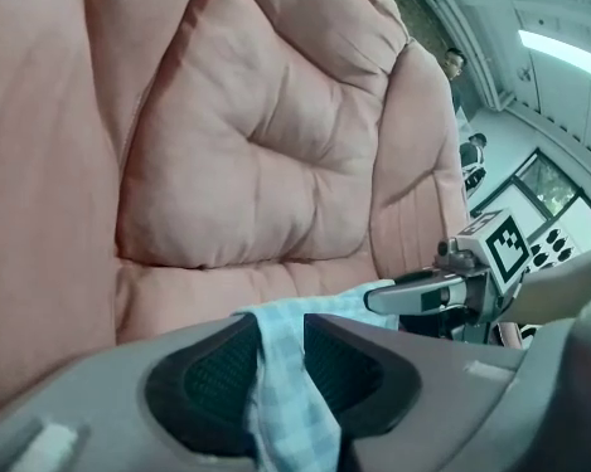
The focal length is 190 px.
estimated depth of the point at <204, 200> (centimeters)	15.3
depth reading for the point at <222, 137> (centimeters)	15.4
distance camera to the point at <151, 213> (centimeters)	11.9
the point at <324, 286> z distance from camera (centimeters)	28.4
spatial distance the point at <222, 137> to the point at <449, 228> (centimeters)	35.0
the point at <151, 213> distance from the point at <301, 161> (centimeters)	20.2
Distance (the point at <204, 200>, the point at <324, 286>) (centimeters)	20.9
